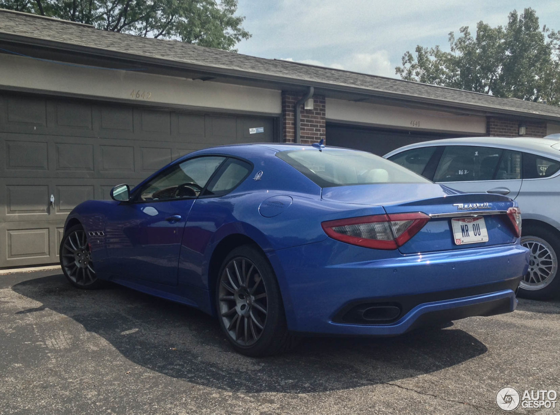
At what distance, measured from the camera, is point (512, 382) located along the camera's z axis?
10.2 feet

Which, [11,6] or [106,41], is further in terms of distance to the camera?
[11,6]

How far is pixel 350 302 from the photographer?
3.02m

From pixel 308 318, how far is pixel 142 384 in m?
1.03

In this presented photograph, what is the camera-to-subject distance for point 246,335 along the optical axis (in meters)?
3.52

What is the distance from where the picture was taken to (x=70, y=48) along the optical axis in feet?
23.5

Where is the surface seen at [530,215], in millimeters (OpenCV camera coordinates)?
(2512, 81, 5336)

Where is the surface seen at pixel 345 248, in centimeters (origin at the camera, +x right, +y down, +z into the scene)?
(38, 24, 304)

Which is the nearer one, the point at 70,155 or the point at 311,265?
the point at 311,265

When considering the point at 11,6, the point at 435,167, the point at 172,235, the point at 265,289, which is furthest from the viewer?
the point at 11,6

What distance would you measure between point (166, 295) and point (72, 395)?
4.90 ft

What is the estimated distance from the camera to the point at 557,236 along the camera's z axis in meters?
5.20

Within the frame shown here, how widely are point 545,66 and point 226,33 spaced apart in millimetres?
24111

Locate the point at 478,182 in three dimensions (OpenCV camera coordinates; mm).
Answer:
(2180, -271, 5844)

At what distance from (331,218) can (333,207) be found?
0.10 meters

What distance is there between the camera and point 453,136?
44.6 feet

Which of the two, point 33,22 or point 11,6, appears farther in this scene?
point 11,6

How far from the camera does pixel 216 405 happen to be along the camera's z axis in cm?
280

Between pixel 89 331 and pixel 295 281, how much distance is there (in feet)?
6.37

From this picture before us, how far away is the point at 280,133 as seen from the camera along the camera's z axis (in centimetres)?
997

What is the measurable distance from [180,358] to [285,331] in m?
0.74

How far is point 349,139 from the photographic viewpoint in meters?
11.7

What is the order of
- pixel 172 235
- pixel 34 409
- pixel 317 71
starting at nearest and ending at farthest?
1. pixel 34 409
2. pixel 172 235
3. pixel 317 71
